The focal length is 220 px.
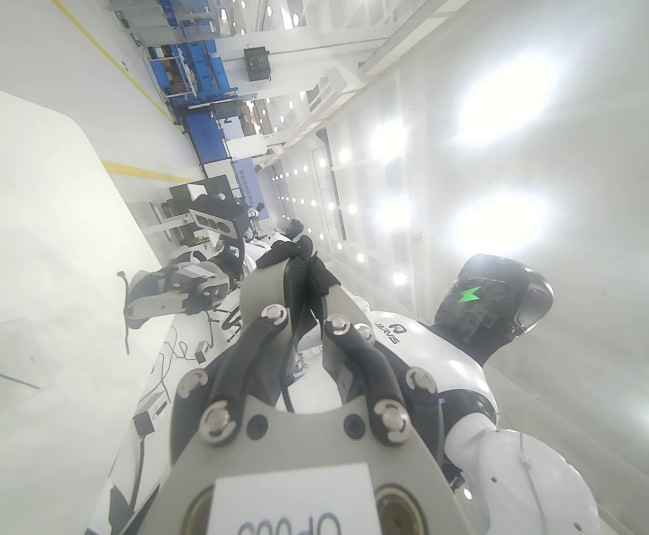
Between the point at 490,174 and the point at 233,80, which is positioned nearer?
the point at 490,174

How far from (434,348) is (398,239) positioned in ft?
14.87

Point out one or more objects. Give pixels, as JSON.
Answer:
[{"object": "zip tie", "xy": [125, 313]}]

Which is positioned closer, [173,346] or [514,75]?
[173,346]

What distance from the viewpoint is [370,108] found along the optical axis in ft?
14.73

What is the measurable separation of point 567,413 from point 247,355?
4398 millimetres

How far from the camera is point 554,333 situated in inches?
105.28

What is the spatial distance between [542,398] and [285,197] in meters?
6.33

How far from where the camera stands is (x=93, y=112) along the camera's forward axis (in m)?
1.99

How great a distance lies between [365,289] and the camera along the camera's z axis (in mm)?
6004

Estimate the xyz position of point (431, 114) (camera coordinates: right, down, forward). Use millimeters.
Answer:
(1826, -2326, 3467)

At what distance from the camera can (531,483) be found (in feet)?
0.87

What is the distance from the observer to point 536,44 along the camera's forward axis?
2.34m

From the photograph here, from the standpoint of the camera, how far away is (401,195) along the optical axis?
4.32 metres

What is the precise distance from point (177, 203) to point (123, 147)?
70.0 cm

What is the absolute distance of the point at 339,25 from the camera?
4.31 metres

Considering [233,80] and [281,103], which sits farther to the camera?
[281,103]

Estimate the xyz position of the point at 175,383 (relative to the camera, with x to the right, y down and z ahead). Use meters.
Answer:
(-1.135, 0.977, 1.871)
